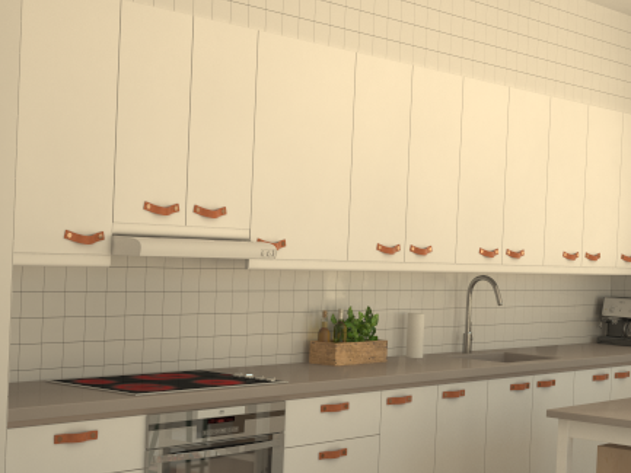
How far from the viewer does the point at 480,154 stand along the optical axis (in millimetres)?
6400

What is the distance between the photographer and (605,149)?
288 inches

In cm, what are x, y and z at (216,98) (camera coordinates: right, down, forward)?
(-38, -53, 508)

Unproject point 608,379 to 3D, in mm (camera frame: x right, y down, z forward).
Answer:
(1612, 788, 6988)

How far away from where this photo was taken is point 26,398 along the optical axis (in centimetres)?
440

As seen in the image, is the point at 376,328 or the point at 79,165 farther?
the point at 376,328

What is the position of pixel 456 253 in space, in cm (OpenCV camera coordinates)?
(69, 9, 628)

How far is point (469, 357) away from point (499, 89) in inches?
55.3

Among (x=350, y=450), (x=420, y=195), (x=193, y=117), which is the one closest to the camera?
(x=193, y=117)

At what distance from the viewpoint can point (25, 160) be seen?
4.46m

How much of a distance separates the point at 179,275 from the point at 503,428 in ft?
6.06

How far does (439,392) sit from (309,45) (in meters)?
1.66

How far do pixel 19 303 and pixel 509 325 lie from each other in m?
3.23

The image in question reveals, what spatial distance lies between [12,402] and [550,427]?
318 centimetres

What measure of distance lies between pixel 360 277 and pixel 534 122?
4.33 ft

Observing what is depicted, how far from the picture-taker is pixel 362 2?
5.72 meters

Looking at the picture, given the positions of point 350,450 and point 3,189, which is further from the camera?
point 350,450

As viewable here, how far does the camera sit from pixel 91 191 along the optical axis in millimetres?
4659

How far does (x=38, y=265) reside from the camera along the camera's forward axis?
452cm

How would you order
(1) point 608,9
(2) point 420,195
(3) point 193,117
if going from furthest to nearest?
1. (1) point 608,9
2. (2) point 420,195
3. (3) point 193,117

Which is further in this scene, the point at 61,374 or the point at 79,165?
the point at 61,374

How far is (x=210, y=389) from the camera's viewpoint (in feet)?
15.8

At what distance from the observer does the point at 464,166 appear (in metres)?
6.30
